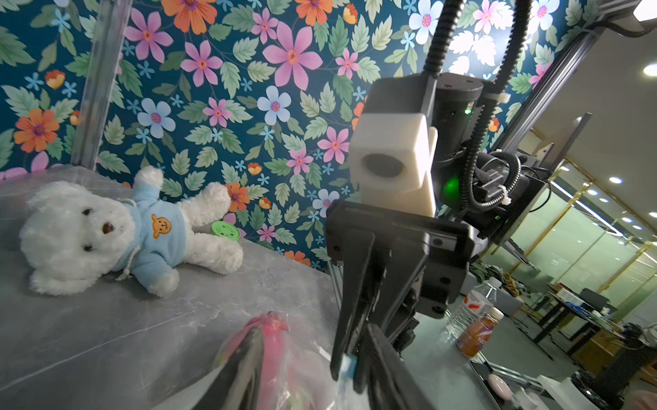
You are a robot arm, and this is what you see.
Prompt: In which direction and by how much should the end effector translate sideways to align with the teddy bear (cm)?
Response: 31.0 cm to the left.

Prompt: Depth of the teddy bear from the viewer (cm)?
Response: 30.9 cm.

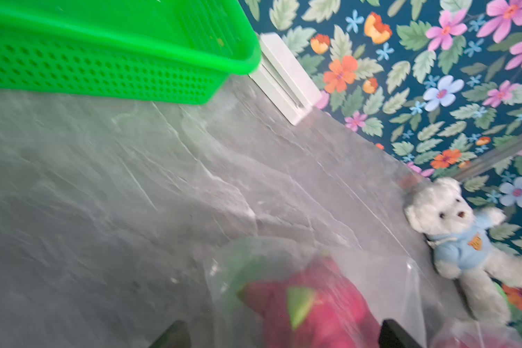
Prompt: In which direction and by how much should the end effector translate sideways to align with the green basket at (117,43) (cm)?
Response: 13.8 cm to the left.

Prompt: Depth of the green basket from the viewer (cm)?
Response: 18.9 cm.

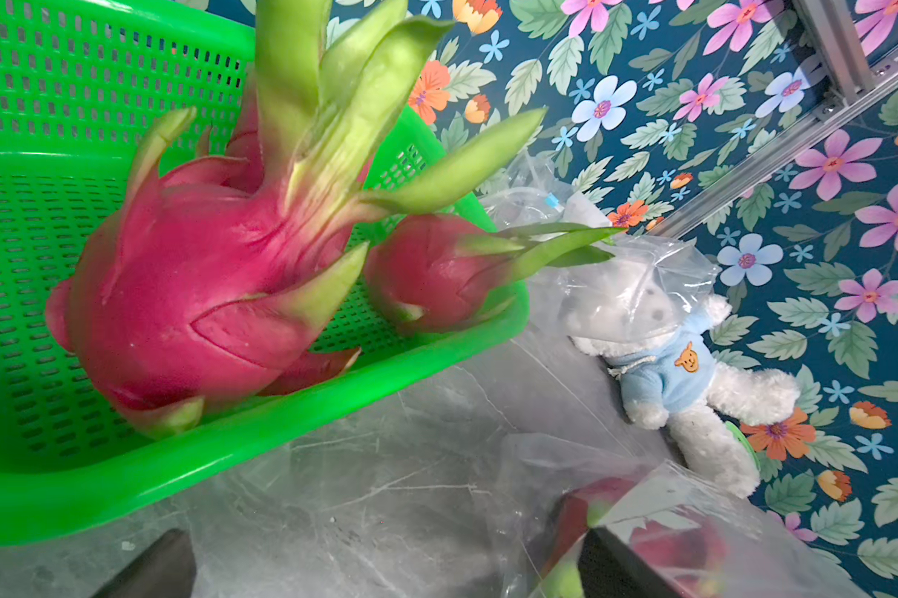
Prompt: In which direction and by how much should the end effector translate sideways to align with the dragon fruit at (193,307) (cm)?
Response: 7.3 cm to the left.

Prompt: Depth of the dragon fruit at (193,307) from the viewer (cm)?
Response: 14.8 cm.

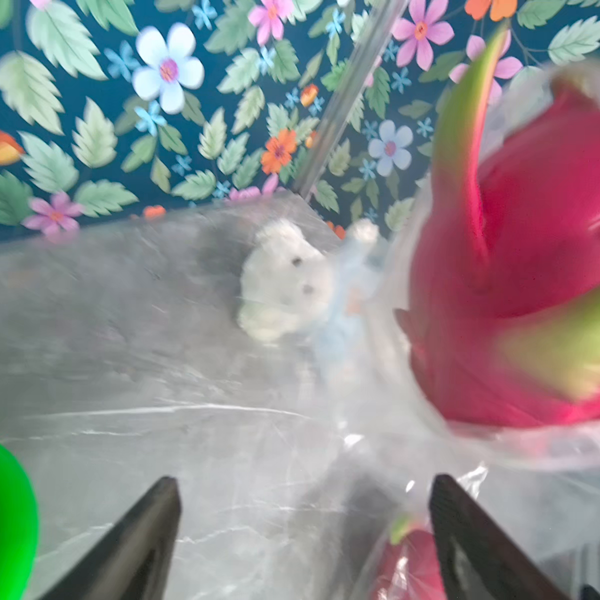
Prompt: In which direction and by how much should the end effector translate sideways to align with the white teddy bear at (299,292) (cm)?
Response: 1.5 cm to the left.

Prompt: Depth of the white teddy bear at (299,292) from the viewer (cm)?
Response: 40.3 cm.

